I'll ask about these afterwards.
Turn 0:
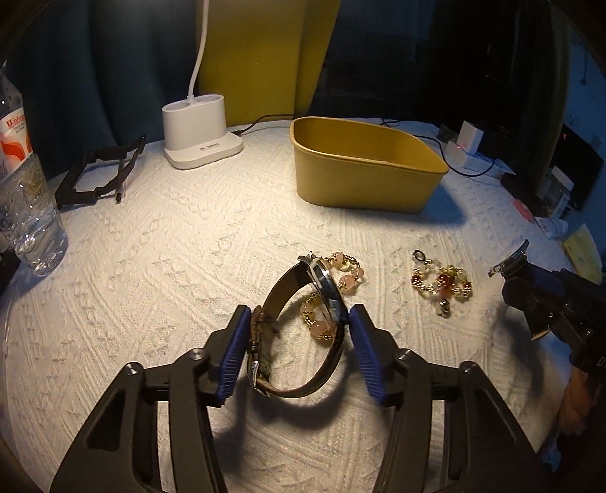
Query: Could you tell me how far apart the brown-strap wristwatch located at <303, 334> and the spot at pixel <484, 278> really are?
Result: around 18.1 centimetres
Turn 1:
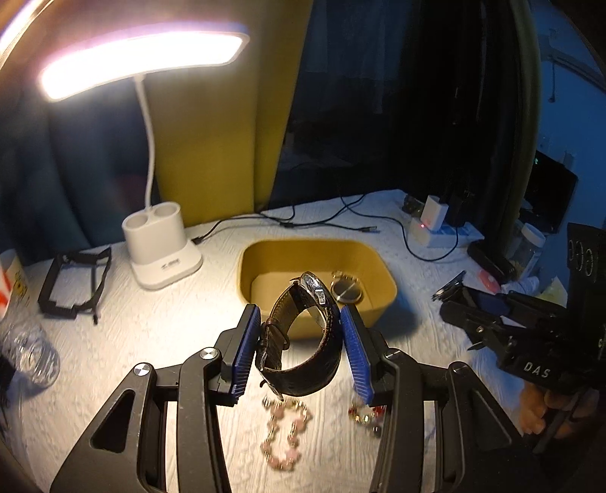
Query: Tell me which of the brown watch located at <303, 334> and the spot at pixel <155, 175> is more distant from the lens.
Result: the spot at pixel <155, 175>
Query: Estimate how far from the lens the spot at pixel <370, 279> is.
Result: around 28.5 centimetres
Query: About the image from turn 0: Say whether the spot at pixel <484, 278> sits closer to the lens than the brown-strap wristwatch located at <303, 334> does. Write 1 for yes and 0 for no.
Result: 0
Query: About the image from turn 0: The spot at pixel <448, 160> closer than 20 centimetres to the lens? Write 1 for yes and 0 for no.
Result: 0
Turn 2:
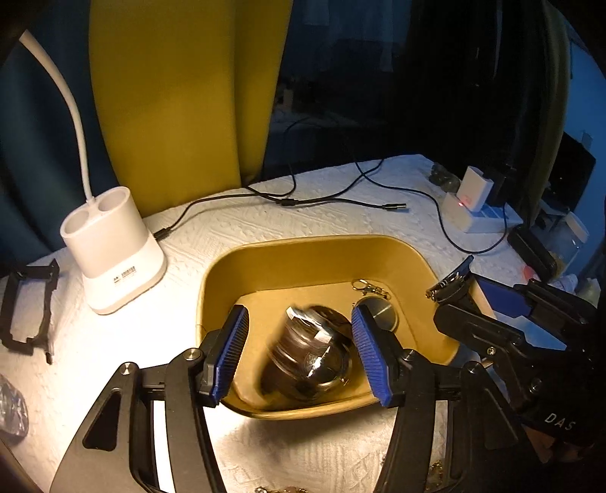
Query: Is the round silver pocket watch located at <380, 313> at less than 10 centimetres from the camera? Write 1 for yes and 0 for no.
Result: 0
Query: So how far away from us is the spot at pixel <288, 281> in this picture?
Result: around 19.8 centimetres
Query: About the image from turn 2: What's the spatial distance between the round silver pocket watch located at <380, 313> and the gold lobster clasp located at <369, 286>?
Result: around 3.2 centimetres
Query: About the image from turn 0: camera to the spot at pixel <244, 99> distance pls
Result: around 32.8 centimetres
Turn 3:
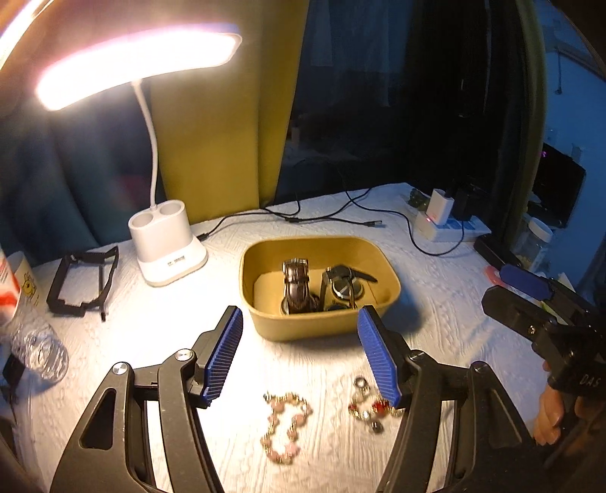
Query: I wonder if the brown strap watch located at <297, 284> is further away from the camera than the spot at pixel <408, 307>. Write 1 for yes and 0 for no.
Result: 0
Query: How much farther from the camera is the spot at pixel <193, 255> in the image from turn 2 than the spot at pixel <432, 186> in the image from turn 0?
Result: 3.3 centimetres
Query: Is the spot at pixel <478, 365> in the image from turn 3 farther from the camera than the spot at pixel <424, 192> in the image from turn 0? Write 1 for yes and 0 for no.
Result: 0
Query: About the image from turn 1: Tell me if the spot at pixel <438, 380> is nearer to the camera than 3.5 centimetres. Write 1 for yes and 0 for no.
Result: 0
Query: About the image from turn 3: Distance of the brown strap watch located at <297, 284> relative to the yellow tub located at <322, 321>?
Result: around 4.1 centimetres
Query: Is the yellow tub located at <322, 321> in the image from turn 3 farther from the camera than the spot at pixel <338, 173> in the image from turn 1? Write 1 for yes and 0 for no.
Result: 0
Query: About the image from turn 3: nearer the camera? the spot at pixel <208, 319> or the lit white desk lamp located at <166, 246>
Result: the spot at pixel <208, 319>
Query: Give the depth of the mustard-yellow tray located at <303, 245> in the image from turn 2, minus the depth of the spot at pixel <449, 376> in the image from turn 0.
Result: 11.2 centimetres
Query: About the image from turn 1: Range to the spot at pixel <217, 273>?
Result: around 30.1 centimetres
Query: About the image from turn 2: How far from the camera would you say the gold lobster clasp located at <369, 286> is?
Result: around 20.1 centimetres
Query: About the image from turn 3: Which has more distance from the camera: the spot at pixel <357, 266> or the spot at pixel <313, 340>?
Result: the spot at pixel <357, 266>
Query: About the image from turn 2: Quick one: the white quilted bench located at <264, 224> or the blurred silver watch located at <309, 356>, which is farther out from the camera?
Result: the white quilted bench
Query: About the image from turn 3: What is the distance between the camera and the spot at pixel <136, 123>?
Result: around 25.1 centimetres
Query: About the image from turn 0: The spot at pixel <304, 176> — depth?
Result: around 19.8 centimetres
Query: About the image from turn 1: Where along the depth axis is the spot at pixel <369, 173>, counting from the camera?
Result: around 59.6 centimetres
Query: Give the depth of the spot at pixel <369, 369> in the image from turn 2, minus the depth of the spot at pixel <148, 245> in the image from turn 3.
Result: -19.3 centimetres
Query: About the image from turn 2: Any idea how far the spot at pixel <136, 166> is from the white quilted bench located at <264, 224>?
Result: around 17.8 centimetres
